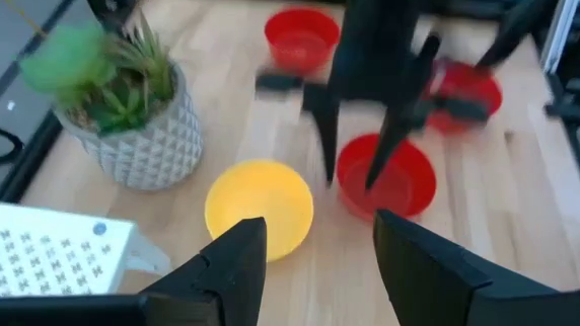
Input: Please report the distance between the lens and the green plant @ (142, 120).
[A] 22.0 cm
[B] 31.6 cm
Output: [B] 31.6 cm
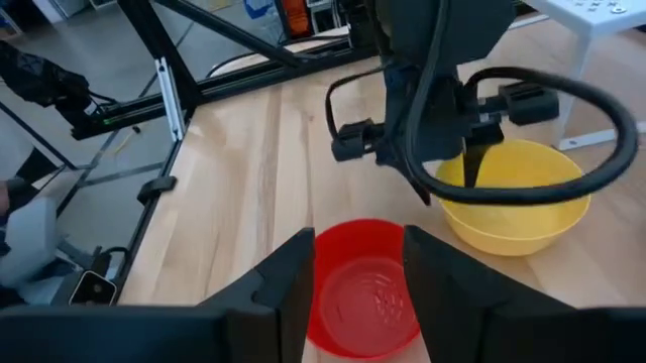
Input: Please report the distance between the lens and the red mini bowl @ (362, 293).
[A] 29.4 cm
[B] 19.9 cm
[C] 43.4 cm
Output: [A] 29.4 cm
